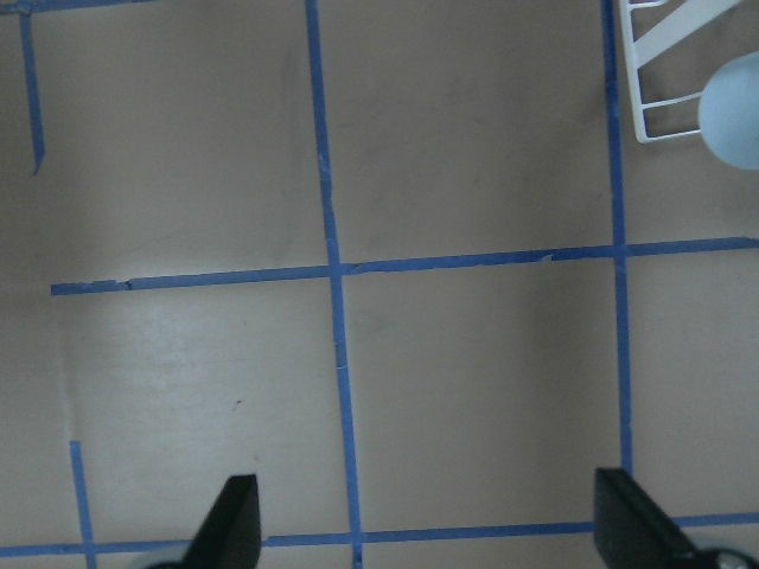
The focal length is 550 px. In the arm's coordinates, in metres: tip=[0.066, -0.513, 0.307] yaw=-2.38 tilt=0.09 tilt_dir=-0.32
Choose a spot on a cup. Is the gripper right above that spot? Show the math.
Cup: at (731, 113)
Going straight down, the gripper lands at: (413, 341)
Error right in the image ≈ 0.217 m
Error up in the image ≈ 0.161 m
Image right, in the arm's axes = (cos(yaw), sin(yaw)) = (cos(-2.38), sin(-2.38)) = (-0.724, -0.690)
Image up, in the arm's axes = (-sin(yaw), cos(yaw)) = (0.690, -0.724)
Move = error right * image right + error up * image up = 0.217 * (-0.724, -0.690) + 0.161 * (0.690, -0.724) = (-0.046, -0.266) m
Goal = tip + move = (0.066, -0.513) + (-0.046, -0.266) = (0.020, -0.779) m
Length of the move = sqrt((-0.046)^2 + (-0.266)^2) = 0.270 m
Lined up (within 0.02 m)? 0.270 >= 0.02, so no
